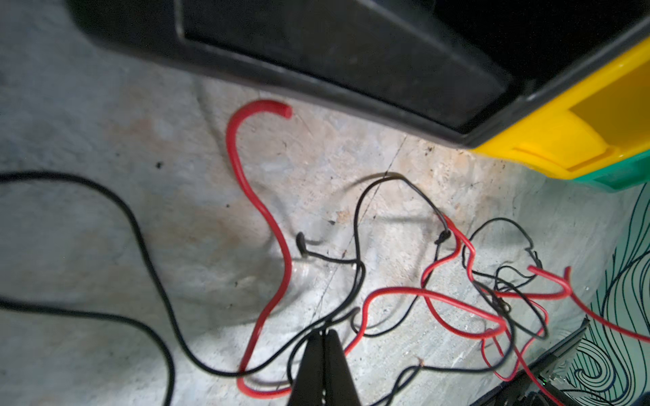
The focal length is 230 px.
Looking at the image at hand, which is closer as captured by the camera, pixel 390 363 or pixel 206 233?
pixel 206 233

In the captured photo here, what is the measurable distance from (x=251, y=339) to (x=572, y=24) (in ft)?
0.471

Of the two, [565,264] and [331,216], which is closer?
[331,216]

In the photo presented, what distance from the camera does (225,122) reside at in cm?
7.7

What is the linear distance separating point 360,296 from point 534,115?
0.106 metres

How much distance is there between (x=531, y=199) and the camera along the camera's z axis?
207mm

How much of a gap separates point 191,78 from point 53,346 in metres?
0.089

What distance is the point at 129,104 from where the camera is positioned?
65 mm

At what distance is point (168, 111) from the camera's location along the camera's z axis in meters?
0.069

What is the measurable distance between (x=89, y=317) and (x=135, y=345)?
18mm

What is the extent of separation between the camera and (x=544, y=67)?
2.63 inches

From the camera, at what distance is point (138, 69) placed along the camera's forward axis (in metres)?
0.064

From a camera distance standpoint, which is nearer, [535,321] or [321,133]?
[321,133]

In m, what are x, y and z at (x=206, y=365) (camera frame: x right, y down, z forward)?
(-0.049, 0.062, 0.097)

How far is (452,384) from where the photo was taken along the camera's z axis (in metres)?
0.231

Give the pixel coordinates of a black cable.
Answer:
(355,228)

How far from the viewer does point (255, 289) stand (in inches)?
3.89

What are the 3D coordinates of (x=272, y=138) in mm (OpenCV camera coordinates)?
(-18, -25, 86)
